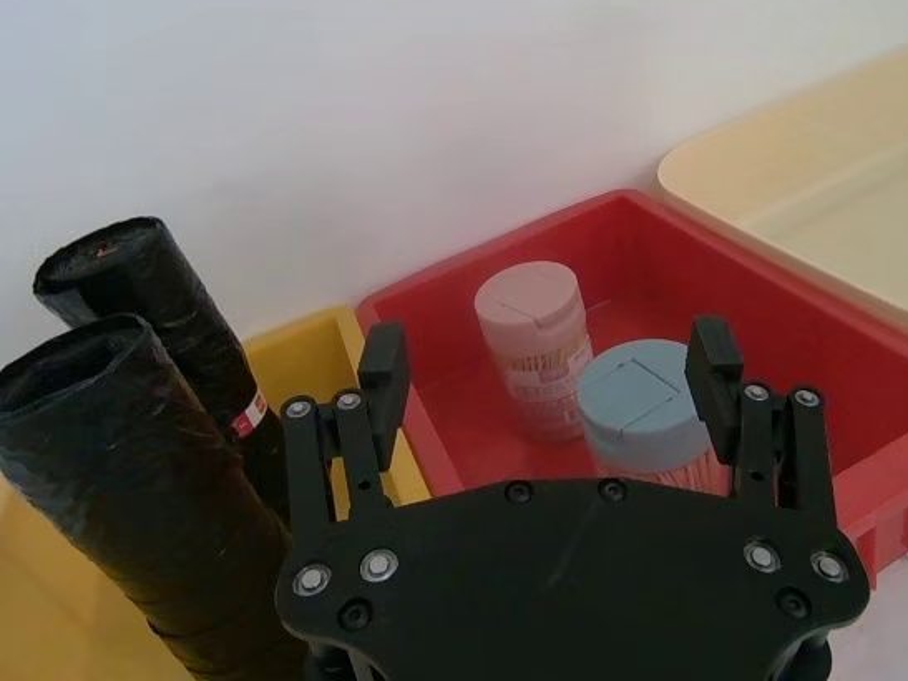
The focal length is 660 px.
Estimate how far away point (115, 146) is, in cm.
30.6
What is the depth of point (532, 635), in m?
0.090
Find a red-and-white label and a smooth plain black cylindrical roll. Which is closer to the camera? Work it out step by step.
Red-and-white label: at (249, 419), depth ≈ 26.1 cm
Smooth plain black cylindrical roll: at (112, 447), depth ≈ 16.6 cm
Compare the depths: 16.6 < 26.1
Closer to the camera: smooth plain black cylindrical roll
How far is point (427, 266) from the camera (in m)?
0.371
